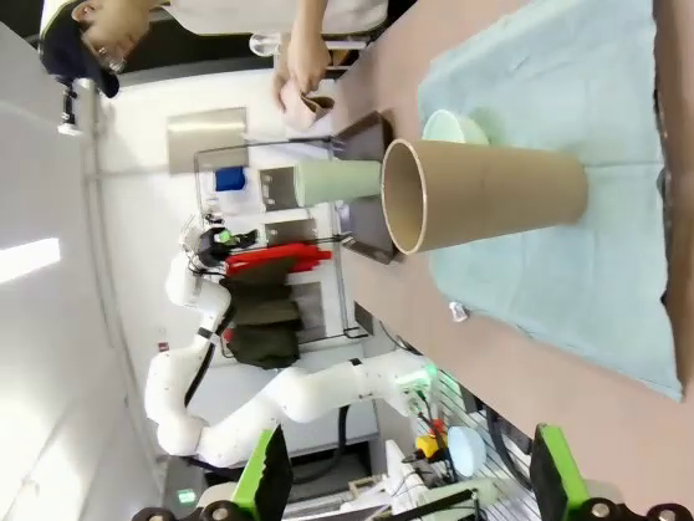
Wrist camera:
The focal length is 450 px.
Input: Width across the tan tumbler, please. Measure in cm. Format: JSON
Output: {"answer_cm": 7.6}
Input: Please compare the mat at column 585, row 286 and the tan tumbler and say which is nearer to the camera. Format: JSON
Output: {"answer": "tan tumbler"}
